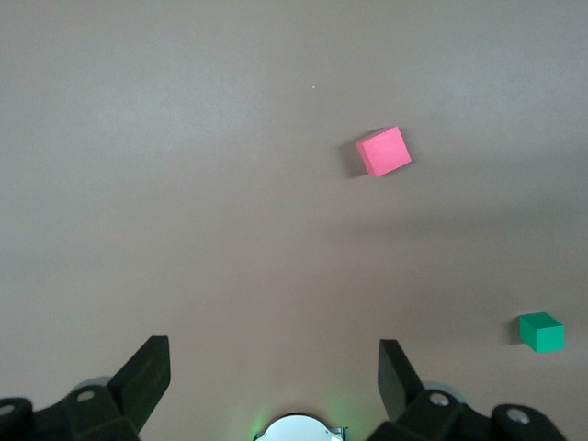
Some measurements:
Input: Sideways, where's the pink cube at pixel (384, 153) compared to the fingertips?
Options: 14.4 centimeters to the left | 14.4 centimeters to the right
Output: 14.4 centimeters to the right
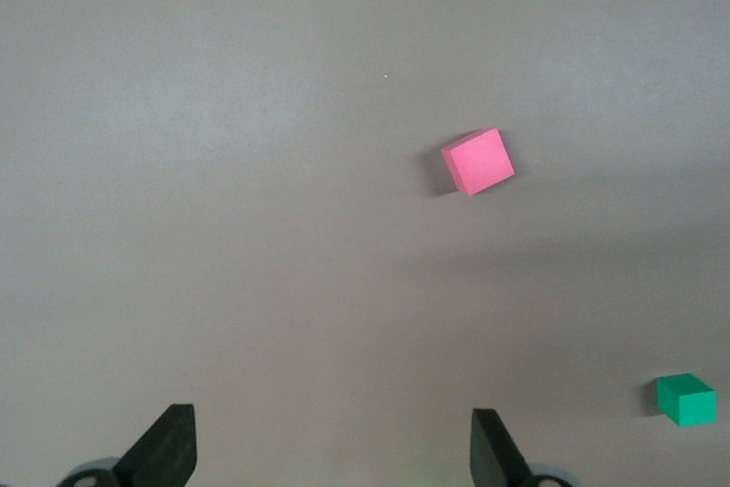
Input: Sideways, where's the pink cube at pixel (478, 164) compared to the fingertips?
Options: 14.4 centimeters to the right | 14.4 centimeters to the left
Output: 14.4 centimeters to the right
